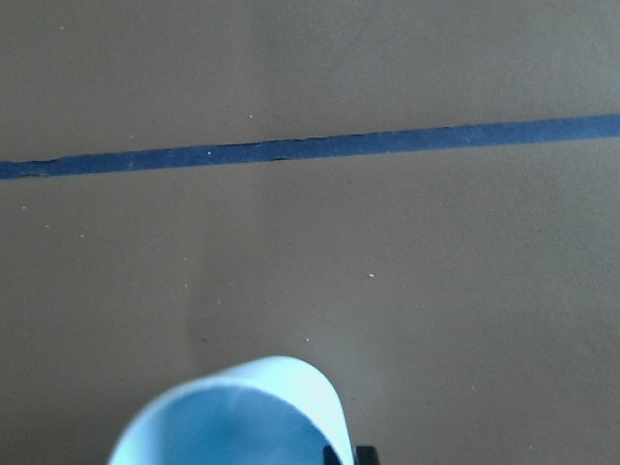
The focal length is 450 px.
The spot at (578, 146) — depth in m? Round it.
0.20 meters
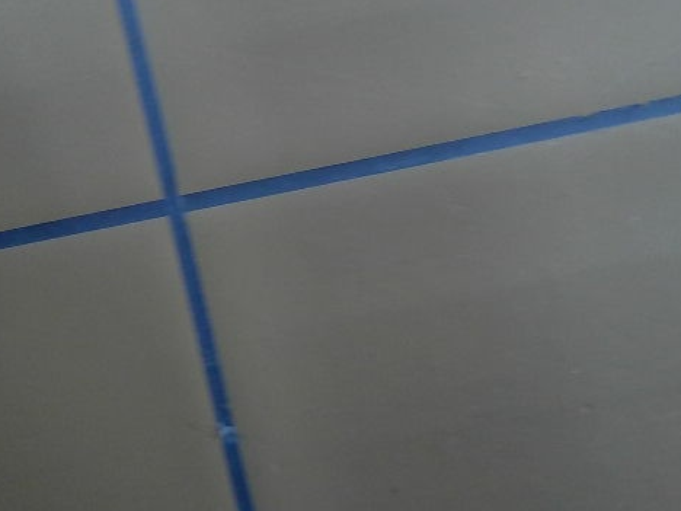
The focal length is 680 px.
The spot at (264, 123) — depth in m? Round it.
0.38 meters
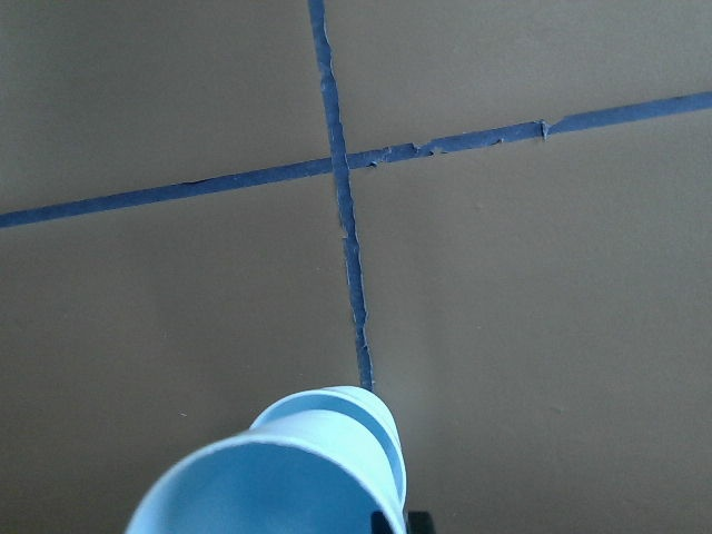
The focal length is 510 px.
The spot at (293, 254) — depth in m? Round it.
0.33 meters
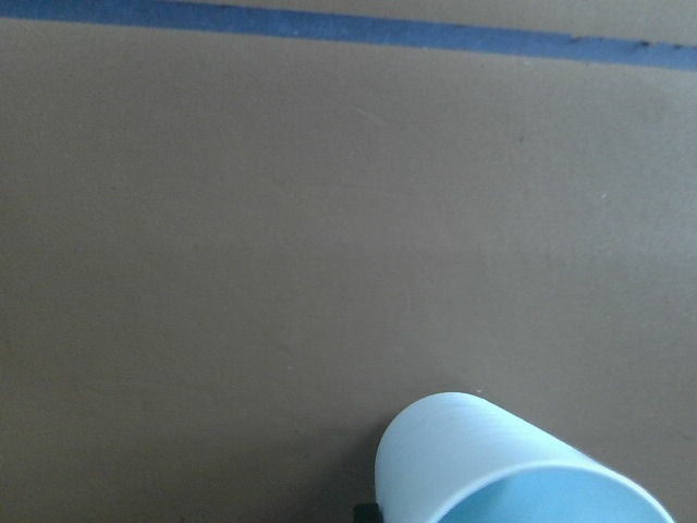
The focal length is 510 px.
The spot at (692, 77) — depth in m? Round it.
0.21 meters
